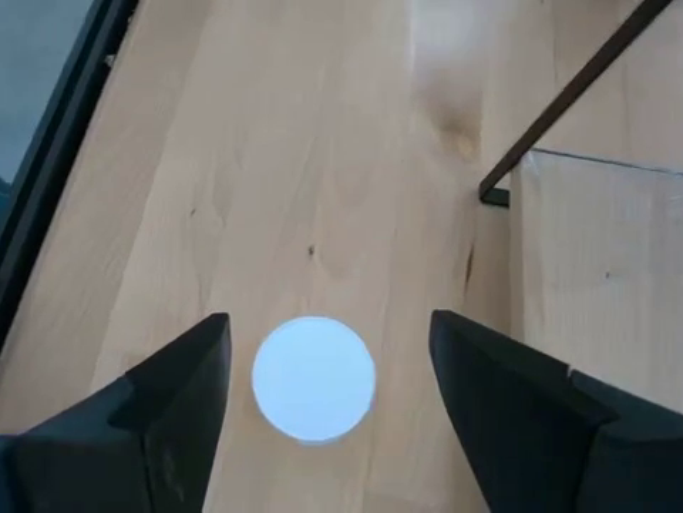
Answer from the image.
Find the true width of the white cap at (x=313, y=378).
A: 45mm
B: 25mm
A
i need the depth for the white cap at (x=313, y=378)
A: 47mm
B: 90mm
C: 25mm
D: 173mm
D
